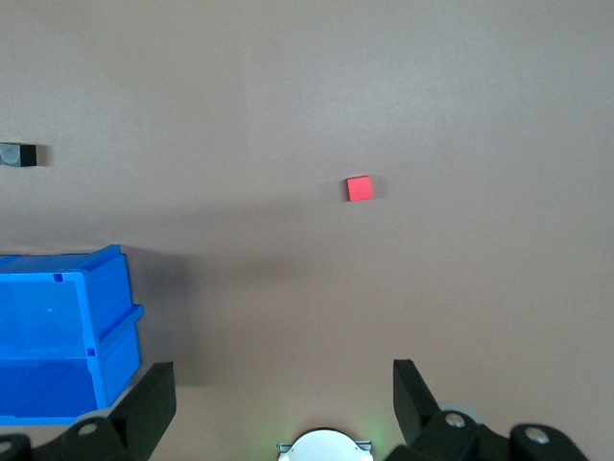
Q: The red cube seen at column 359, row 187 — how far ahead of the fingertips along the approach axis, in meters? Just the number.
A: 0.432
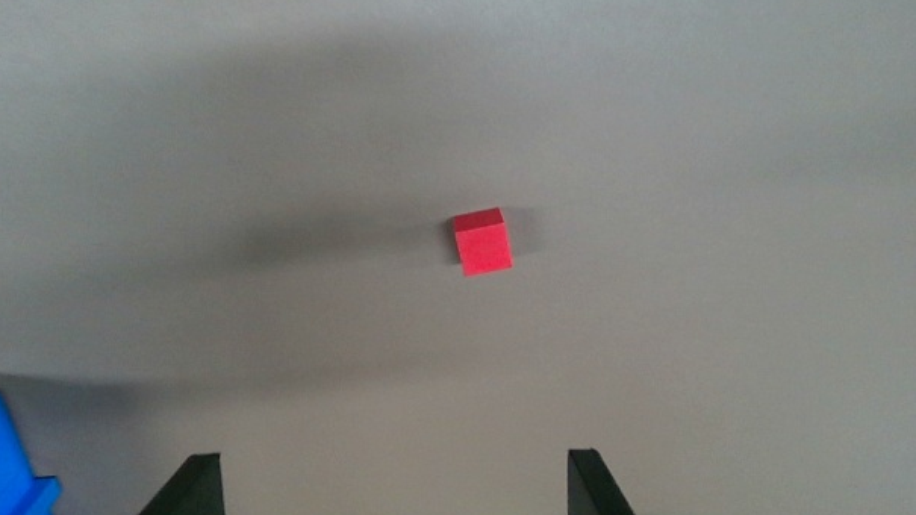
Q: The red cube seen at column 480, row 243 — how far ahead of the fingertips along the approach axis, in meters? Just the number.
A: 0.251
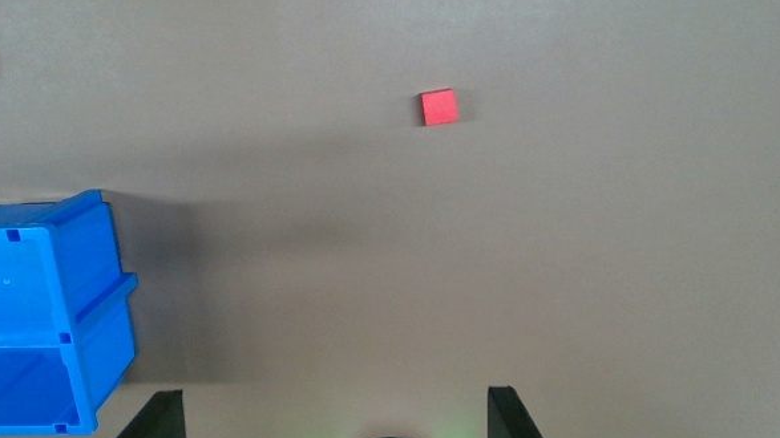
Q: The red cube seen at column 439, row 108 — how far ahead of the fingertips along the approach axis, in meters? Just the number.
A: 0.419
